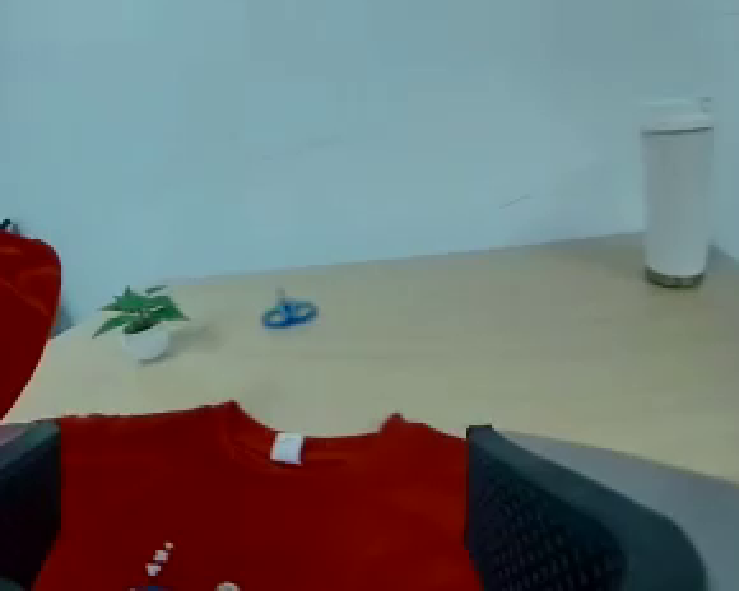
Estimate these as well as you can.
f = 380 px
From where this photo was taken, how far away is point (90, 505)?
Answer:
Depth: 21.2 centimetres.
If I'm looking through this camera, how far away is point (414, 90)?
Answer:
61.1 centimetres.
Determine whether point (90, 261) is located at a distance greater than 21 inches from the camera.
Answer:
yes
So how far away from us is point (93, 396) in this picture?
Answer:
It's roughly 35.5 centimetres from the lens.
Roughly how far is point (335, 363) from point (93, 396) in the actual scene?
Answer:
I get 27.3 centimetres.
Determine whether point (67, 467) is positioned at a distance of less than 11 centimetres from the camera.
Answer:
no
